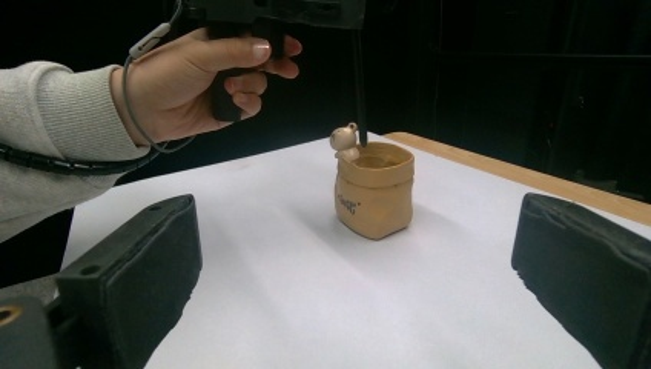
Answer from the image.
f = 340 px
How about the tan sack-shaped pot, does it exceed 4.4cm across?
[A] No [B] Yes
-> B
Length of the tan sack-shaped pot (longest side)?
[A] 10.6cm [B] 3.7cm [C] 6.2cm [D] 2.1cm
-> A
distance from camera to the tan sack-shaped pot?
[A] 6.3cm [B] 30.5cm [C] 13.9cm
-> B
